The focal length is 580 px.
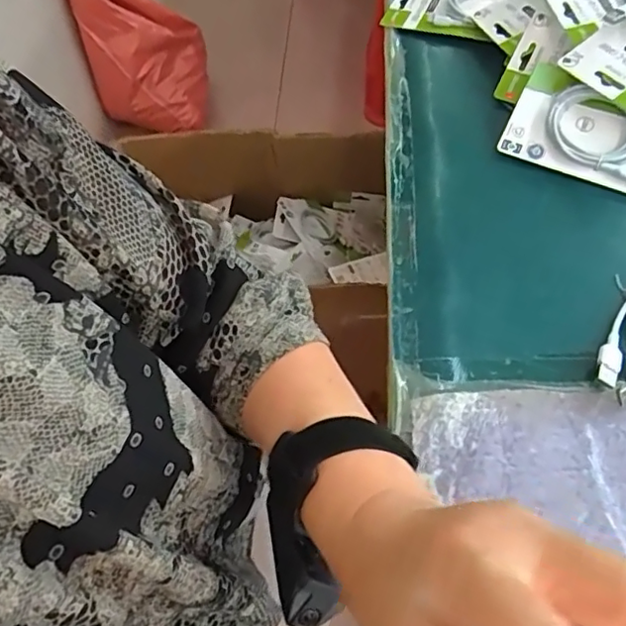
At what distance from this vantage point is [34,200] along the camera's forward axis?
8.85 inches

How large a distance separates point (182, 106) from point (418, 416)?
1439 millimetres

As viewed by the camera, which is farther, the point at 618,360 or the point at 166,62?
the point at 166,62

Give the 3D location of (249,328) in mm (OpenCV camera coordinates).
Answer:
(-35, 8, 332)

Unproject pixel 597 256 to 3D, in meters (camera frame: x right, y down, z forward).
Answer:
(0.223, -0.045, 0.437)

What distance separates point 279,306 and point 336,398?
0.07 metres

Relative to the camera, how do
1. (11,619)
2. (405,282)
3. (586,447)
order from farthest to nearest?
(405,282), (586,447), (11,619)

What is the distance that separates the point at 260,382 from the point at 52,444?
0.392ft

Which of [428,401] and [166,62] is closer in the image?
[428,401]

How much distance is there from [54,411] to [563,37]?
0.53 meters

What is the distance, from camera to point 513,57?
1.782 ft

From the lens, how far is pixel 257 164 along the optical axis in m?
1.03

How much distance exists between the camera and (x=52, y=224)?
0.23 m

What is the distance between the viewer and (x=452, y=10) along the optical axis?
598 mm

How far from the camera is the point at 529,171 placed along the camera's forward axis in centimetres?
49.1

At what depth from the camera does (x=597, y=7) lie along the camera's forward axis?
50.9 cm

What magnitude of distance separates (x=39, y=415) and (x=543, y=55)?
0.52 meters

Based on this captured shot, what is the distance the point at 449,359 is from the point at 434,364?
11 millimetres

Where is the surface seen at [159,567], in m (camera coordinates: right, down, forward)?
(-0.063, 0.105, 0.255)

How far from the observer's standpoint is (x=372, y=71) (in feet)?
4.84

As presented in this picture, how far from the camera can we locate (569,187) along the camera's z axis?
0.48m

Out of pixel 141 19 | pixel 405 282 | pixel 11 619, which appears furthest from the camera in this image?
pixel 141 19

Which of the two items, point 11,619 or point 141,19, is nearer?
point 11,619
